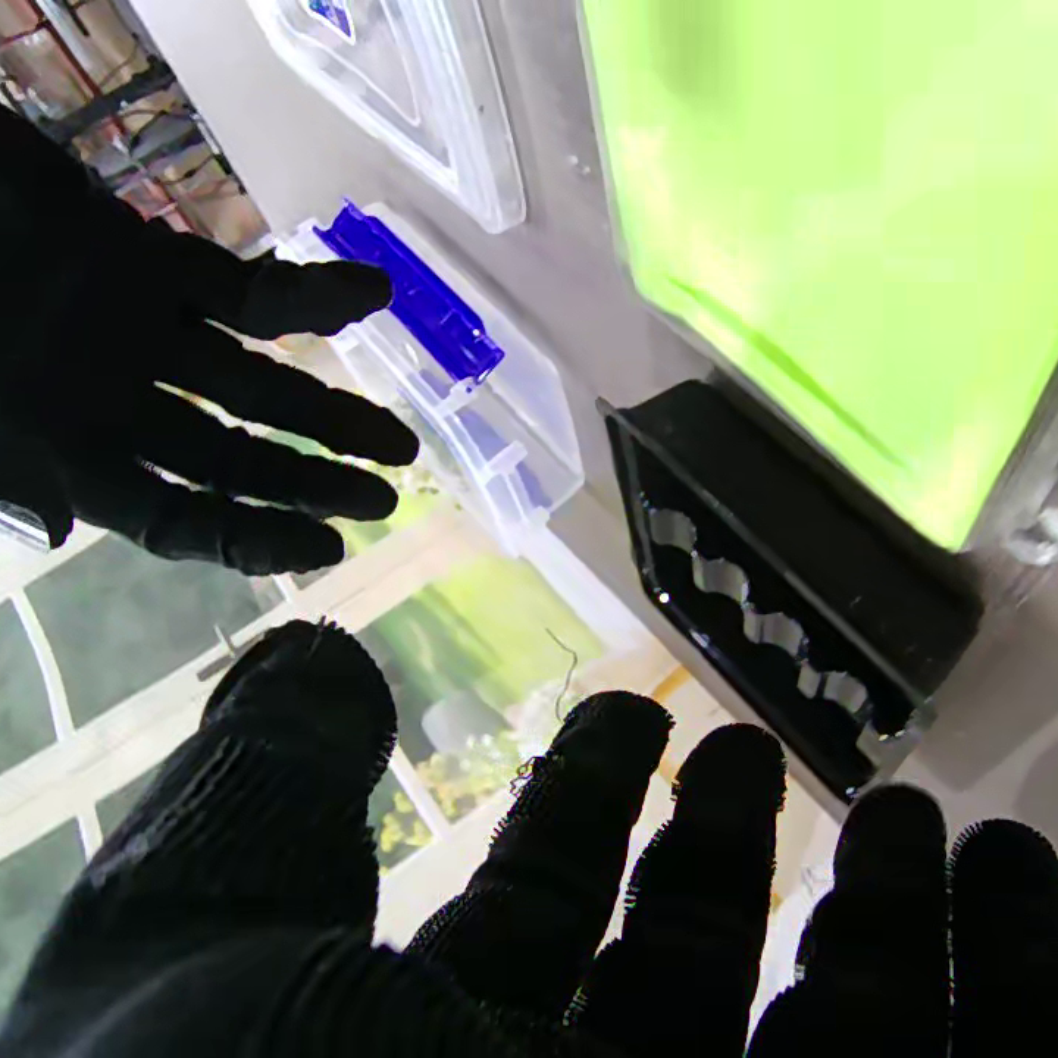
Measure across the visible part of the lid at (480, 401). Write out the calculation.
Real size ≈ 19.3 cm
Opposite edges: (334, 223), (562, 501)
Size in pixels = √((562 − 334)² + (501 − 223)²) = 360 px
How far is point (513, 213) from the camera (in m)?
0.31
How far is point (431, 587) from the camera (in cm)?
67.7
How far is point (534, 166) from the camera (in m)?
0.28
